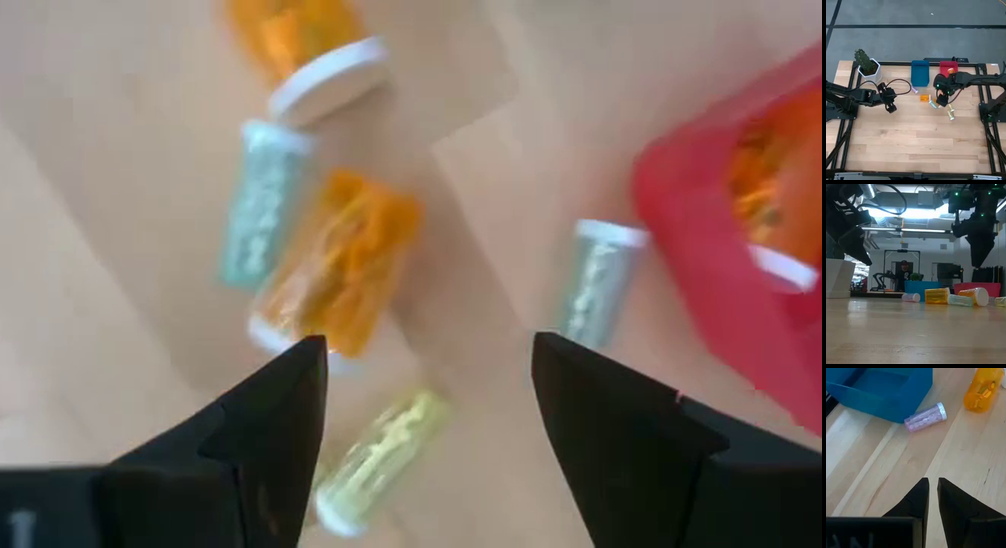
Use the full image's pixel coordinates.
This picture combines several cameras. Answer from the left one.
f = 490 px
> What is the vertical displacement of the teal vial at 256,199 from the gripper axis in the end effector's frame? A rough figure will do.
Up: 17 mm.
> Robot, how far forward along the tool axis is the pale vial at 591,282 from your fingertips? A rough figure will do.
Roughly 87 mm.
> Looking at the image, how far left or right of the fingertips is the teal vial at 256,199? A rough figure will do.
Left: 62 mm.
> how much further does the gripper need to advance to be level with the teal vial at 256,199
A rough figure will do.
Roughly 88 mm.
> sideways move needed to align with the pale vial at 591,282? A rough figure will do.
Right: 70 mm.
